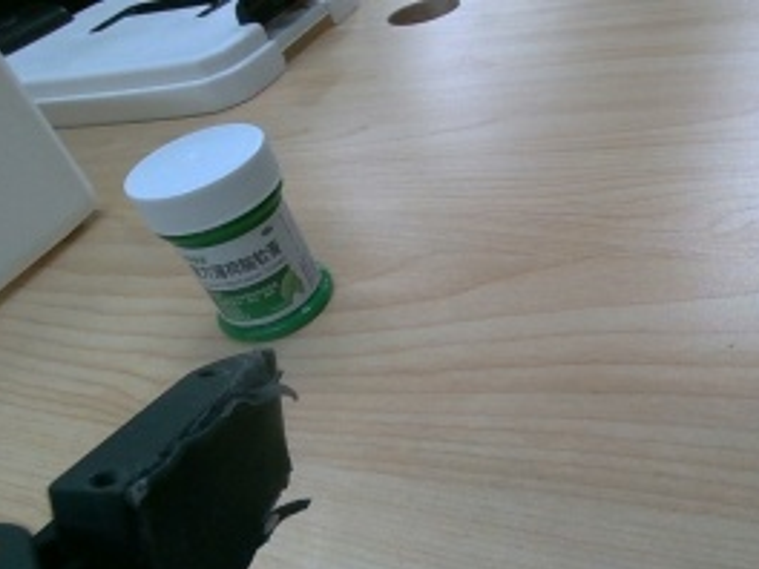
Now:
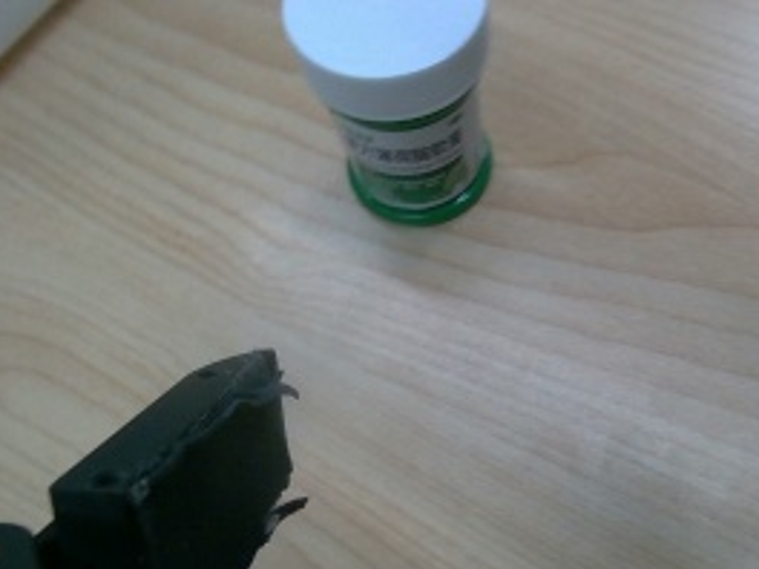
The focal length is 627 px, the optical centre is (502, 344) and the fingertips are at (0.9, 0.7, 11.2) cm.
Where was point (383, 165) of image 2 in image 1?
[222, 282]
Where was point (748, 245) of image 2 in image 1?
[543, 280]
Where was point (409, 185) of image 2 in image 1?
[250, 297]
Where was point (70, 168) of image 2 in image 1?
[0, 377]
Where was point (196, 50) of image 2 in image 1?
[112, 282]
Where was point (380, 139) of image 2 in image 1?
[211, 256]
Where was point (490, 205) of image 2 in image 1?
[331, 311]
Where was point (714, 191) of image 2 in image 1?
[509, 255]
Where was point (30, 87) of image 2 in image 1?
out of view
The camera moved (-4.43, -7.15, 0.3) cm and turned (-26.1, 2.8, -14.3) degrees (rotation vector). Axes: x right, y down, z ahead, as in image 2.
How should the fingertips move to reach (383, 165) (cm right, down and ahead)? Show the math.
Same point in image 1: (222, 282)
Lens distortion: small
With the camera's turn undone = (222, 282) rotated by (26.1, -2.8, 14.3) degrees = (193, -143)
Shift in y = -143 - 165 = -308 px
Pixels from centre = -143 - 344 = -487 px
Depth = (focal length × move down - pixels from centre × move ahead) / shift = (627 × (-7.15) - (-487) × 0.3) / (-308) = (-4483.05 - (-146.1)) / (-308) = -4336.95 / (-308) = 14.1 cm
Right of the camera = (x - centre x) × depth / focal length = (383 - 502) × 14.1 / 627 = -2.7 cm
Down from the camera = (y - centre y) × depth / focal length = (165 - 344) × 14.1 / 627 = -4.0 cm
Offset = (right, down, depth) - fingertips = (-2.7, -4.0, 14.1) - (0.9, 0.7, 11.2) = (-3.6, -4.7, 2.9) cm
Between the fingers? no
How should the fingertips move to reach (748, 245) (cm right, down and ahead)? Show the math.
Same point in image 1: (543, 280)
Lens distortion: small
With the camera's turn undone = (543, 280) rotated by (26.1, -2.8, 14.3) degrees = (573, -31)
Shift in y = -31 - 245 = -276 px
Pixels from centre = -31 - 344 = -375 px
Depth = (focal length × move down - pixels from centre × move ahead) / shift = (627 × (-7.15) - (-375) × 0.3) / (-276) = (-4483.05 - (-112.5)) / (-276) = -4370.55 / (-276) = 15.8 cm
Right of the camera = (x - centre x) × depth / focal length = (748 - 502) × 15.8 / 627 = 6.2 cm
Down from the camera = (y - centre y) × depth / focal length = (245 - 344) × 15.8 / 627 = -2.5 cm
Offset = (right, down, depth) - fingertips = (6.2, -2.5, 15.8) - (0.9, 0.7, 11.2) = (5.3, -3.2, 4.6) cm
Between the fingers? no
